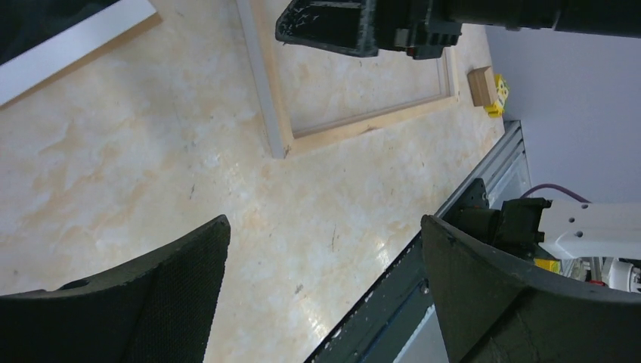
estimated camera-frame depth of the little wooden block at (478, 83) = 21.9 in
